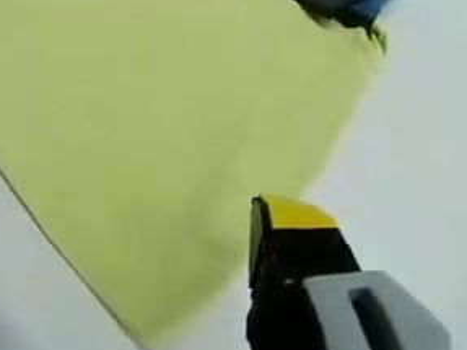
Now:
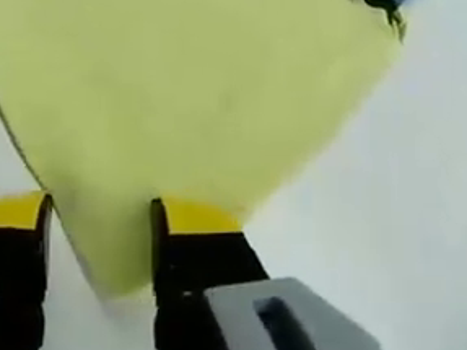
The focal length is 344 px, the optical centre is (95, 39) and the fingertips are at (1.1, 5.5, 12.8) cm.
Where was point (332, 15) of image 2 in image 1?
[308, 49]
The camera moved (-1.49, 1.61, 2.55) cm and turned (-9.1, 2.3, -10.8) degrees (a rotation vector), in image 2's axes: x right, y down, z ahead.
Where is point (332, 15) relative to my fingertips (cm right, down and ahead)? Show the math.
In image 1: (308, 49)
Lens distortion: too large to triangulate
Depth by eye ≈ 17.2 cm
Right of the camera ≈ 14.4 cm
Down from the camera ≈ -1.5 cm
Offset = (right, down, depth) - fingertips = (14.4, -1.5, 17.2) - (1.1, 5.5, 12.8) = (13.3, -7.0, 4.4) cm
Between the fingers? no
